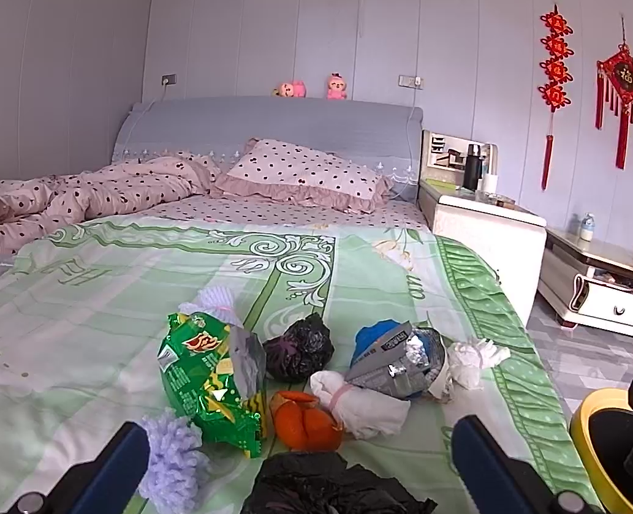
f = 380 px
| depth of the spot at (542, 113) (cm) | 209.1 |
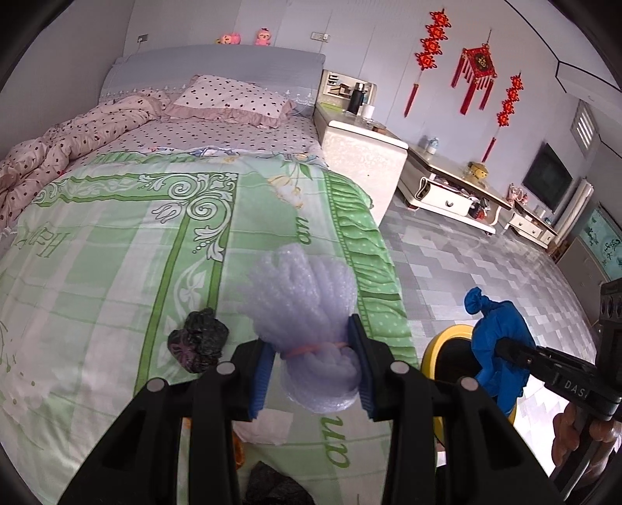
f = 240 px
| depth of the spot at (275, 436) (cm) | 18.7 |
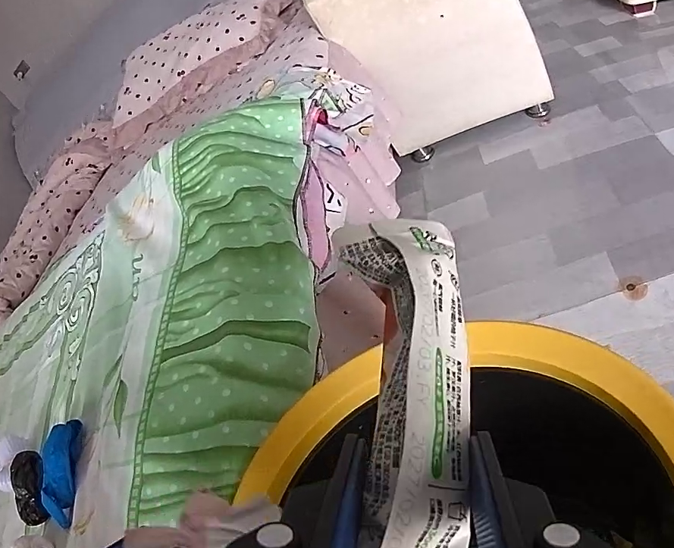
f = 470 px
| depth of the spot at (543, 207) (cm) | 93.2 |
